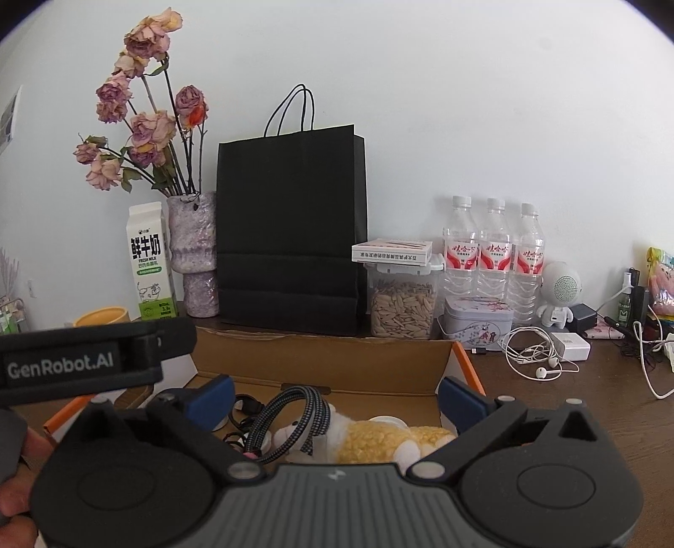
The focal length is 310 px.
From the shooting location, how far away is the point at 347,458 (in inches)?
6.82

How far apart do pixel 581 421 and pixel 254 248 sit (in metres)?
0.505

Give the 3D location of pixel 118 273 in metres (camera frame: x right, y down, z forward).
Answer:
(-0.638, -0.090, 0.747)

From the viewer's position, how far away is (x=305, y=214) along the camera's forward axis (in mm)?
466

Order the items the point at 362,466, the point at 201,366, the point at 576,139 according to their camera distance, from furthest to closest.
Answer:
the point at 576,139 > the point at 201,366 > the point at 362,466

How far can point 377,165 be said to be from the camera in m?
0.519

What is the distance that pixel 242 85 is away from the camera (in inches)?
20.34

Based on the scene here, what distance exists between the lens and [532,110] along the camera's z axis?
0.411 m

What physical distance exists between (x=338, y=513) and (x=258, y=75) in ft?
2.299

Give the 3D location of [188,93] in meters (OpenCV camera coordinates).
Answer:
(-0.238, -0.334, 0.372)

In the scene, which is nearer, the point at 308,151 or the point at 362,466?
the point at 362,466

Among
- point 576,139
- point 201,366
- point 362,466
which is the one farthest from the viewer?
point 576,139

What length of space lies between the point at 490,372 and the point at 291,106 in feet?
1.863

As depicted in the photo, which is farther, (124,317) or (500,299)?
(500,299)

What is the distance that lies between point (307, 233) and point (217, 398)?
39.3 centimetres

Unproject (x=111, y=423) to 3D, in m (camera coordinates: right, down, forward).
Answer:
(-0.062, 0.033, 0.065)

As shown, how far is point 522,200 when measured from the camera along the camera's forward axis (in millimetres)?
472

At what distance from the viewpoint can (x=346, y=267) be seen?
18.55 inches

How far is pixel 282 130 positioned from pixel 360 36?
0.253 m

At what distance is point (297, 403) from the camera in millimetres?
329

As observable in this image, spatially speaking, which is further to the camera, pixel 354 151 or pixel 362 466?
pixel 354 151

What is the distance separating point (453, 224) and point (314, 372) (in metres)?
0.341

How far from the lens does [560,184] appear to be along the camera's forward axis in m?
0.441
